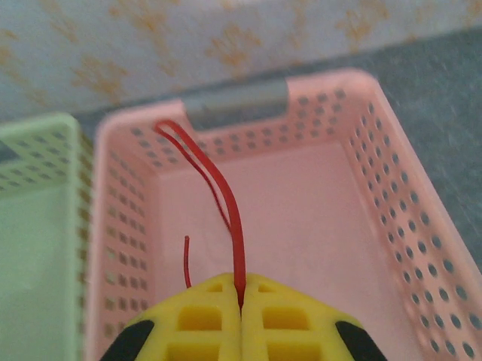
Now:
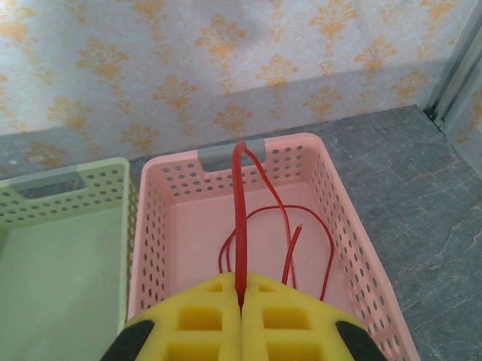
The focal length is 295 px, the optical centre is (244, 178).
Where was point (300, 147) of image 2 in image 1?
[341, 94]
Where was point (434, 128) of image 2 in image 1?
out of view
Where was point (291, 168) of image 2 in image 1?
[321, 124]
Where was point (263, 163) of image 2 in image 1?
[282, 117]
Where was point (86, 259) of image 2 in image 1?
[36, 258]
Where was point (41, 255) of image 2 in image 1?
out of view
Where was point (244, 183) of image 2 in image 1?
[253, 146]
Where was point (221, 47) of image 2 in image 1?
out of view
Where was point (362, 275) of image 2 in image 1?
[443, 299]
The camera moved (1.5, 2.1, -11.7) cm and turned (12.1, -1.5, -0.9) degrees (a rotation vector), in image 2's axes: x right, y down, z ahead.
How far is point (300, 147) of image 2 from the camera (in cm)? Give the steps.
In image 1: (341, 94)
Lens distortion: small
With the camera's turn undone = (341, 94) rotated by (-12.1, 1.5, 0.9) degrees = (347, 160)
Parallax in x = 347 − 300 = 47 px
Pixels from centre = 347 − 244 = 103 px
Depth = (focal length × move right − pixels from centre × move ahead) ÷ parallax = (295 × 1.5 − 103 × (-11.7)) ÷ 47 = (442.5 − (-1205.1)) ÷ 47 = 1647.6 ÷ 47 = 35.1 cm
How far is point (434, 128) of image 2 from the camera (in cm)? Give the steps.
In image 1: out of view, so can't triangulate
Estimated depth ≈ 45.0 cm
